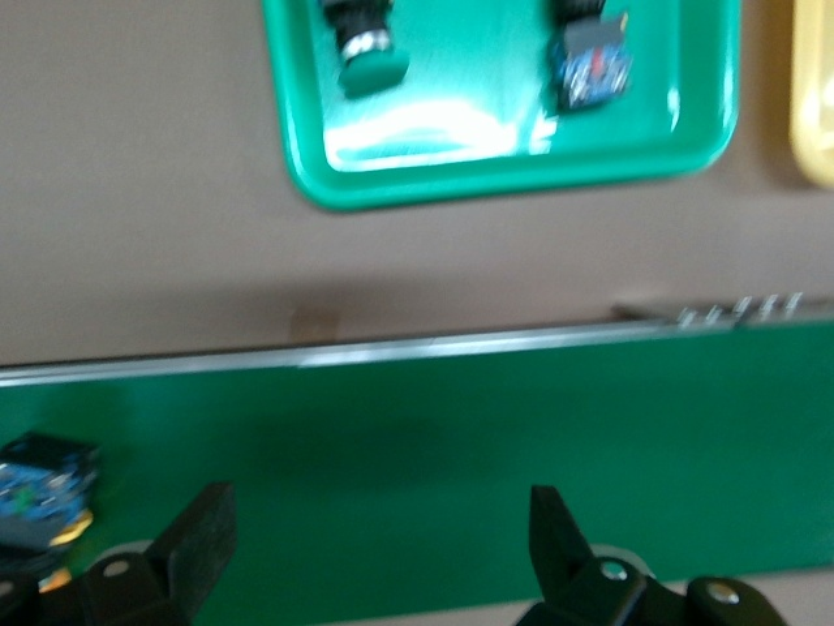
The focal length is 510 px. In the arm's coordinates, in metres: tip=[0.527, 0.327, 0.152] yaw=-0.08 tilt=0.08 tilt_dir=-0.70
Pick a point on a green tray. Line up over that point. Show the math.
Green tray: at (471, 127)
Where the gripper would land: (385, 407)
Offset right in the image ≈ 0.054 m
Offset up in the image ≈ 0.146 m
Image right, in the arm's axes = (cos(yaw), sin(yaw)) = (cos(-0.08), sin(-0.08)) = (0.997, -0.080)
Image up, in the arm's axes = (-sin(yaw), cos(yaw)) = (0.080, 0.997)
Move = offset right × image right + offset up × image up = 0.054 × (0.997, -0.080) + 0.146 × (0.080, 0.997) = (0.066, 0.141) m
Target = tip + move = (0.527, 0.327) + (0.066, 0.141) = (0.593, 0.468) m
Distance to move = √(0.066² + 0.141²) = 0.156 m
Already lined up (within 0.02 m)? 0.156 ≥ 0.02, so no
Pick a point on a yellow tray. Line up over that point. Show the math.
Yellow tray: at (812, 118)
Where the gripper would land: (385, 407)
Offset right in the image ≈ 0.243 m
Offset up in the image ≈ 0.147 m
Image right, in the arm's axes = (cos(yaw), sin(yaw)) = (cos(-0.08), sin(-0.08)) = (0.997, -0.080)
Image up, in the arm's axes = (-sin(yaw), cos(yaw)) = (0.080, 0.997)
Move = offset right × image right + offset up × image up = 0.243 × (0.997, -0.080) + 0.147 × (0.080, 0.997) = (0.254, 0.127) m
Target = tip + move = (0.527, 0.327) + (0.254, 0.127) = (0.781, 0.454) m
Distance to move = √(0.254² + 0.127²) = 0.284 m
Already lined up (within 0.02 m)? 0.284 ≥ 0.02, so no
